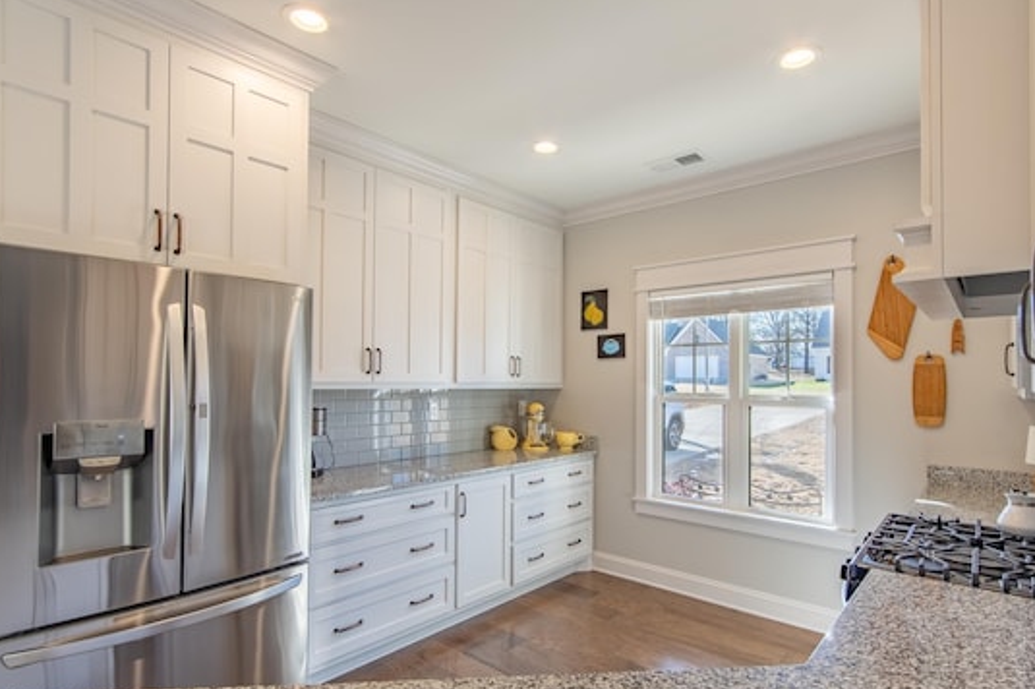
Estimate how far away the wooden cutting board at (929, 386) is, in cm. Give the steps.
Endpoints: (929, 353), (929, 429)
Actual size ~ 37.8 cm
Size in the image = 429 - 353 = 76 px
Focal length ~ 560 px
Depth = focal length * actual size / size in the image = 560 * 37.8 / 76 = 278.5 cm
